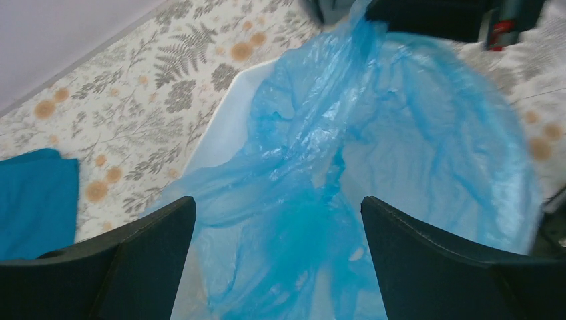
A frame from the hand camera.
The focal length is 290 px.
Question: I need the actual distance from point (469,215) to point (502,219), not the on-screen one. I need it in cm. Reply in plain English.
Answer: 2.0 cm

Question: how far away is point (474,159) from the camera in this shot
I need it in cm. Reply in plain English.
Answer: Somewhere near 19.1 cm.

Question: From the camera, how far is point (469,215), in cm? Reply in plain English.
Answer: The depth is 18.6 cm.

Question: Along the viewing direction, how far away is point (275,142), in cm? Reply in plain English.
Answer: It's about 20.7 cm away.

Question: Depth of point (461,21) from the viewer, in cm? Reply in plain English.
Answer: Maybe 17.6 cm.

